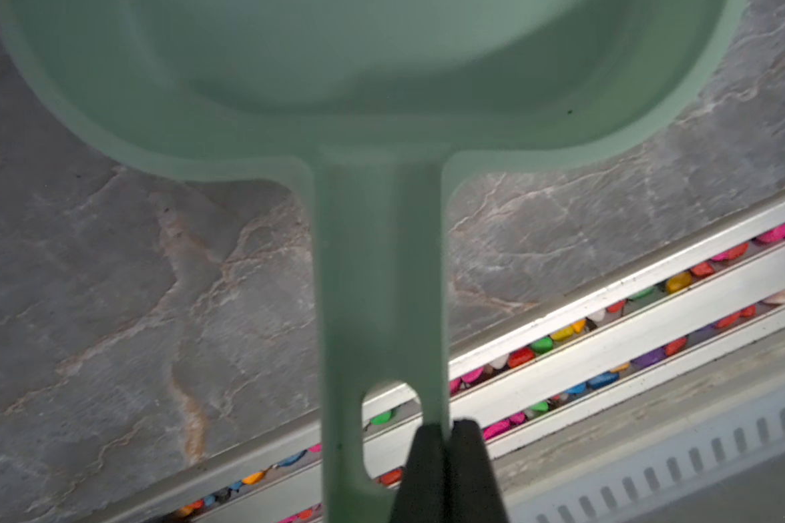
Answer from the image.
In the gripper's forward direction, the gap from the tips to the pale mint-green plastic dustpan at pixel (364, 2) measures 0.060 m.
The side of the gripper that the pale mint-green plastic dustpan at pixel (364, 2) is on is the left.
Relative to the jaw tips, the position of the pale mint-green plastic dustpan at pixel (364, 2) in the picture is higher.
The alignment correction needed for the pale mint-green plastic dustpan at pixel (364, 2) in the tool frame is 0.016 m left and 0.077 m up.
